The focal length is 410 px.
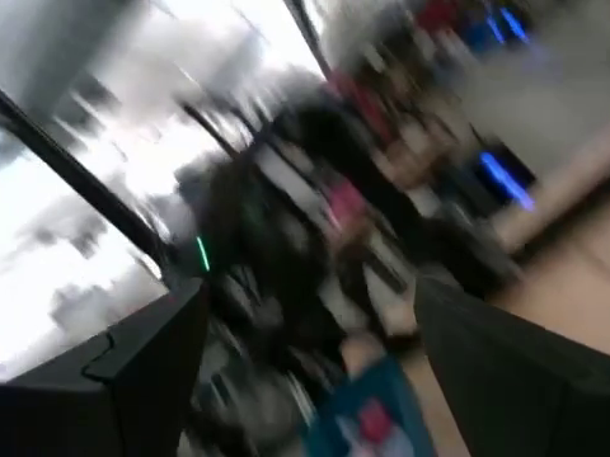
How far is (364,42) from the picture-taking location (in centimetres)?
513.3

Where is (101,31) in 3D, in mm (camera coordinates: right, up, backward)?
(-1241, 1202, -2413)

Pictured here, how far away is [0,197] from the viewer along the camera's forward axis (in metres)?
2.668

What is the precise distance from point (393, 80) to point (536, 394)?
18.414 feet

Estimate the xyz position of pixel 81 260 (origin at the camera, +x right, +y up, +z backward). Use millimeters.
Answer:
(-2010, -292, -3590)

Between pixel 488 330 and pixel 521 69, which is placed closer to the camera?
pixel 488 330

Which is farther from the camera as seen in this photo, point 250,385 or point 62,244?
point 62,244

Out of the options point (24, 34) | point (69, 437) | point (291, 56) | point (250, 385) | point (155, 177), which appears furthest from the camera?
point (291, 56)

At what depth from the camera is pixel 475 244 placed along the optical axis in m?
0.692

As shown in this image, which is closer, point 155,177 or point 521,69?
point 155,177

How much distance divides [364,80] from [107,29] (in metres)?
3.496

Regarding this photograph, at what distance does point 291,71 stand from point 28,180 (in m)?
2.976

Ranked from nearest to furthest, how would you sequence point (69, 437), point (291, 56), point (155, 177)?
point (69, 437)
point (155, 177)
point (291, 56)

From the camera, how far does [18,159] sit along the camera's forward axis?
2567mm

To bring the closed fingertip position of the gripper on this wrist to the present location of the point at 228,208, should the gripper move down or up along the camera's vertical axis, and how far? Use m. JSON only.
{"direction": "up", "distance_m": 0.040}

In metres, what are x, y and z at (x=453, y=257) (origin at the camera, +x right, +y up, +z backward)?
(0.237, -0.046, -0.681)

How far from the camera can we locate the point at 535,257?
0.681 meters

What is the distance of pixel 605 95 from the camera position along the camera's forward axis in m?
2.841

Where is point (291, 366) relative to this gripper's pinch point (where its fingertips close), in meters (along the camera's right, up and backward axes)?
(-0.030, -0.248, -0.687)

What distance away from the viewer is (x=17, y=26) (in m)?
1.947

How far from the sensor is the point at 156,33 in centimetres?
346.4

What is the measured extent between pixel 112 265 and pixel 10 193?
1134 millimetres

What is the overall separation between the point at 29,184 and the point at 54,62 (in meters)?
1.030

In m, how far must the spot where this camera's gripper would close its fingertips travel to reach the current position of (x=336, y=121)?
0.558

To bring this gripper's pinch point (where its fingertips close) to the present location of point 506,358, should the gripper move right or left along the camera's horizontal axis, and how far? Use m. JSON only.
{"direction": "right", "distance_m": 0.031}

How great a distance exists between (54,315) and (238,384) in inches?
73.48

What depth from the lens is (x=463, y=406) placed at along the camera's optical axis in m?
0.088
